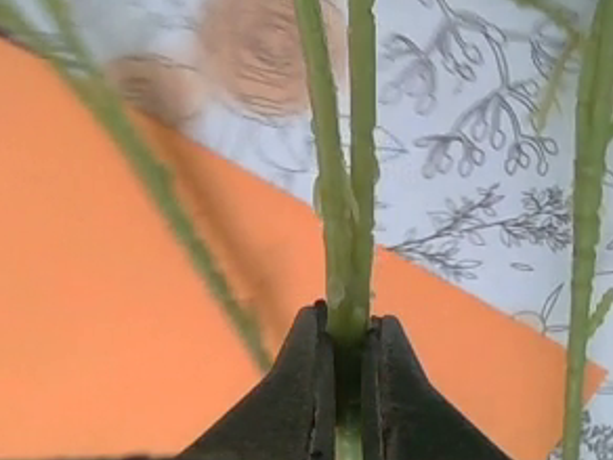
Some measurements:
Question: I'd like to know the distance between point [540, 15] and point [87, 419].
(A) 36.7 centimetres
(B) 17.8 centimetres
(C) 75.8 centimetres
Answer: B

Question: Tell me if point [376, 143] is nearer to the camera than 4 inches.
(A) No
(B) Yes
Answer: A

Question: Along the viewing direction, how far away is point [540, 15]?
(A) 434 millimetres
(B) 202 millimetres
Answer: B

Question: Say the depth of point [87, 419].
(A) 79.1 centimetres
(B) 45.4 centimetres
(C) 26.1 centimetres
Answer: C

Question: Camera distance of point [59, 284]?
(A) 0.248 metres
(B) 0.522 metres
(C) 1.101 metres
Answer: A

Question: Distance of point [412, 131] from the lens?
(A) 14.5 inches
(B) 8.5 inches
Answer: B

